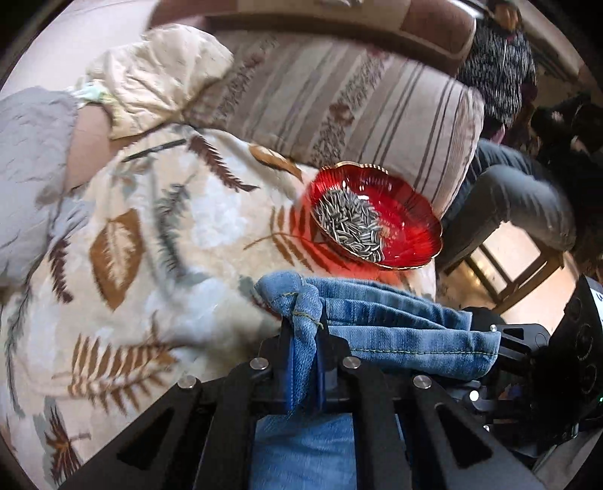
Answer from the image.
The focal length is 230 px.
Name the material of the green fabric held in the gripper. The fabric in the gripper is blue rather than green, and it looks like denim.
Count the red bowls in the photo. There is one red bowl.
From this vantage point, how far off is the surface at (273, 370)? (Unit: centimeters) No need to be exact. 7 centimeters
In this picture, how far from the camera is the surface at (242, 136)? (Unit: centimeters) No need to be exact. 44 centimeters
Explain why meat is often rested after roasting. Resting lets the juices settle back through the meat, so less of them run out when it is carved.
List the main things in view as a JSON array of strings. ["leaf-print blanket", "striped cushion", "red bowl", "sunflower seeds", "blue denim", "black gripper", "grey cushion", "cream cloth", "seated person"]
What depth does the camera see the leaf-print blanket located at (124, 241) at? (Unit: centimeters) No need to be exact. 25 centimeters
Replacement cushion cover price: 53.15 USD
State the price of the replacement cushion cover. The replacement cushion cover costs 53.15 USD.
